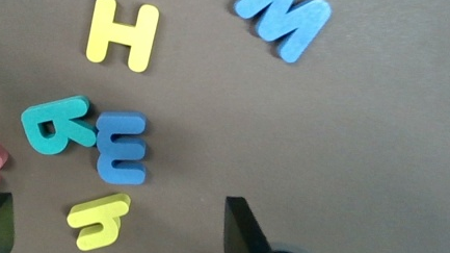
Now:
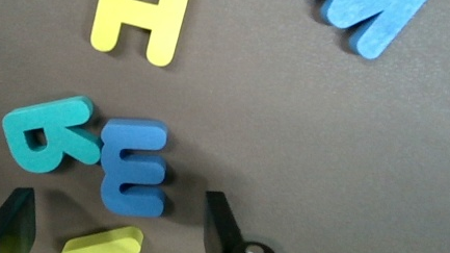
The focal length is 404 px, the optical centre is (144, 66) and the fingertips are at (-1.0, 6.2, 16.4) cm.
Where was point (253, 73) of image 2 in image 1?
[208, 74]
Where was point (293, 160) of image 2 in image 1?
[241, 138]
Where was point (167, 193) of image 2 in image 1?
[147, 166]
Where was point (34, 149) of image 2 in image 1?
[46, 136]
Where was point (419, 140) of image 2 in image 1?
[331, 120]
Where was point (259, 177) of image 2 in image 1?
[216, 152]
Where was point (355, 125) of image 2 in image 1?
[285, 111]
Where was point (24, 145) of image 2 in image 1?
[38, 134]
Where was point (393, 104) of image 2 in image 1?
[311, 94]
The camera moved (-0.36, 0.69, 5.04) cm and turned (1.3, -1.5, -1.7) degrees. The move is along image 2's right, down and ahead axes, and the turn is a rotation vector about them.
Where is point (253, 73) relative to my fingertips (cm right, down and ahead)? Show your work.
Same point in image 1: (208, 74)
Lens distortion: small
Corrected for the turn = (208, 74) rotated by (-1.3, 1.5, 1.7) degrees = (219, 85)
Disparity in x = 219 - 253 = -34 px
Pixels from centre = 219 - 144 = 75 px
Depth = (focal length * move right - pixels from centre * move ahead) / disparity = (404 * (-0.36) - 75 * 5.04) / (-34) = (-145.44 - 378) / (-34) = -523.44 / (-34) = 15.4 cm
Right of the camera = (x - centre x) * depth / focal length = (253 - 144) * 15.4 / 404 = 4.2 cm
Down from the camera = (y - centre y) * depth / focal length = (73 - 66) * 15.4 / 404 = 0.3 cm
Offset = (right, down, depth) - fingertips = (4.2, 0.3, 15.4) - (-1.0, 6.2, 16.4) = (5.2, -5.9, -1.0) cm
Is that point where the fingertips would close? no
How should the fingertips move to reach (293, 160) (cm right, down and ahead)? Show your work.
Same point in image 1: (241, 138)
Lens distortion: small
Corrected for the turn = (241, 138) rotated by (-1.3, 1.5, 1.7) degrees = (250, 151)
Disparity in x = 250 - 293 = -43 px
Pixels from centre = 250 - 144 = 106 px
Depth = (focal length * move right - pixels from centre * move ahead) / disparity = (404 * (-0.36) - 106 * 5.04) / (-43) = (-145.44 - 534.24) / (-43) = -679.68 / (-43) = 15.8 cm
Right of the camera = (x - centre x) * depth / focal length = (293 - 144) * 15.8 / 404 = 5.8 cm
Down from the camera = (y - centre y) * depth / focal length = (160 - 66) * 15.8 / 404 = 3.7 cm
Offset = (right, down, depth) - fingertips = (5.8, 3.7, 15.8) - (-1.0, 6.2, 16.4) = (6.8, -2.5, -0.6) cm
Is that point where the fingertips would close? no
